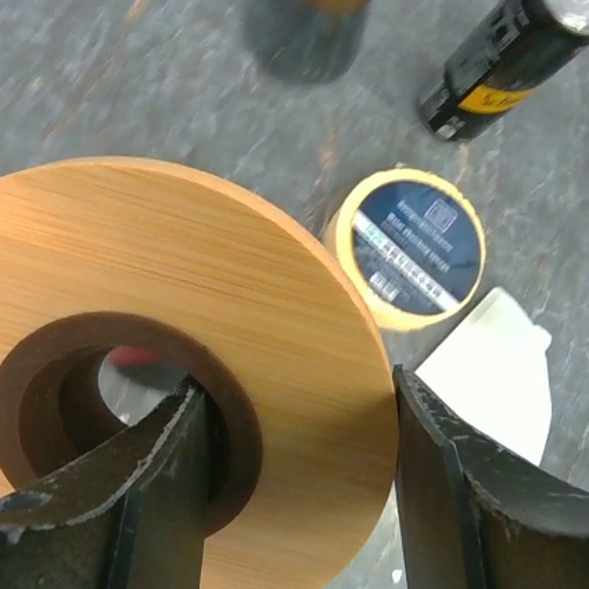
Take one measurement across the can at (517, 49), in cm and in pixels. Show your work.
True span ≈ 5.4 cm
Edge pixels: (487, 14), (543, 81)
Span in the image = √((543 - 487)² + (81 - 14)²) = 87 px
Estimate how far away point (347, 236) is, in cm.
38.4
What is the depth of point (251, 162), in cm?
41.9
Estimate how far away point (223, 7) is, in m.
0.437
